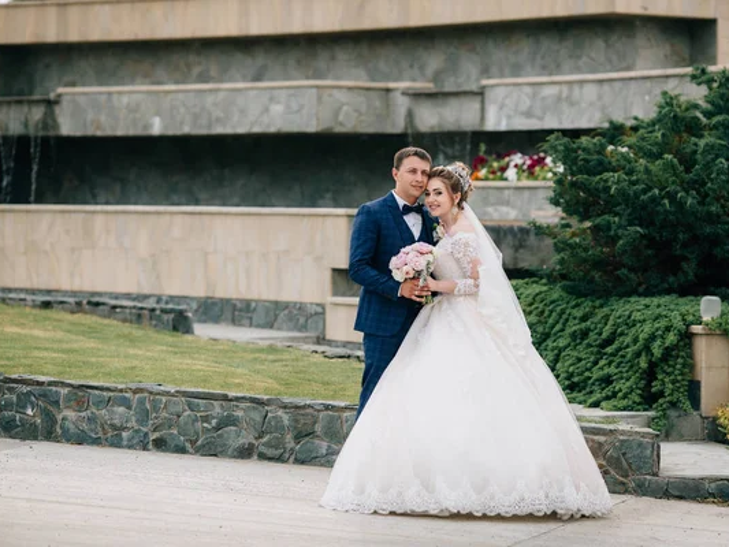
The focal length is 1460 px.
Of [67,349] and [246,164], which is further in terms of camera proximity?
[246,164]

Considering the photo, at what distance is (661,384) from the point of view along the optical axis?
15.0 meters

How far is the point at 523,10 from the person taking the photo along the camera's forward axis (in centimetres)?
2851

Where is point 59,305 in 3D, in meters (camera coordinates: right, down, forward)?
(-4.96, 0.52, 23.87)

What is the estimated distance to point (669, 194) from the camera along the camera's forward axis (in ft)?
53.4

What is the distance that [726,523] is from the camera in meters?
11.0

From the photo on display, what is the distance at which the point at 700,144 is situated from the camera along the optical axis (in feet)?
53.2

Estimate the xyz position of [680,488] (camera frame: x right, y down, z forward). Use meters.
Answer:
(2.60, 1.77, 11.99)

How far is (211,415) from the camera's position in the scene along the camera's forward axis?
45.2 ft

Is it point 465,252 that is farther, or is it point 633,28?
point 633,28

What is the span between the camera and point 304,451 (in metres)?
13.4

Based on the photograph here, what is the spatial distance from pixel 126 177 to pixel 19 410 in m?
19.0

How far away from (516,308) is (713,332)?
4269 millimetres

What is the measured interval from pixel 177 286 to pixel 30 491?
46.3 ft

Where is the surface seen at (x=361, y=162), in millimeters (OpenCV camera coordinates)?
(-57, -2336, 30675)

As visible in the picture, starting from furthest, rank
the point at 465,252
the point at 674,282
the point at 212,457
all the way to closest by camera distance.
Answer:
the point at 674,282 > the point at 212,457 > the point at 465,252

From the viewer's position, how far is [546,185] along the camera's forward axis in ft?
76.1

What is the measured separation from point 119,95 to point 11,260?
15.2 ft

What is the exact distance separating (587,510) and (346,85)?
17.9 m

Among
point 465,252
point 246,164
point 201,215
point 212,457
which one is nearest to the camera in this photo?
point 465,252

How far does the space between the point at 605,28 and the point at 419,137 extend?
419cm

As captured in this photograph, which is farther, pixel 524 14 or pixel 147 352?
pixel 524 14

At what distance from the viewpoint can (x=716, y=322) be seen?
48.8 ft
